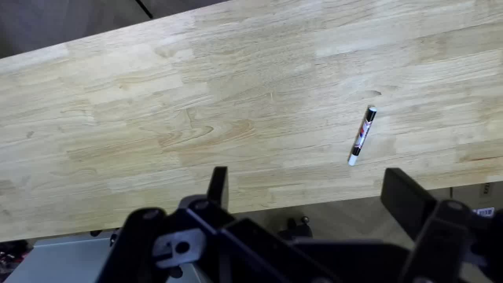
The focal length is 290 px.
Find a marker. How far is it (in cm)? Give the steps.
Location: (362, 135)
Edges: (350, 165), (373, 106)
Span in pixels = √((373 - 350)² + (165 - 106)²) = 63 px
Actual span ≈ 15.0 cm
Distance = focal length · actual span / span in pixels = 290 · 15.0 / 63 = 69.0 cm
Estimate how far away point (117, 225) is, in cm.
87.1
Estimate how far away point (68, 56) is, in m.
0.618
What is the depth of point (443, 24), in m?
0.530
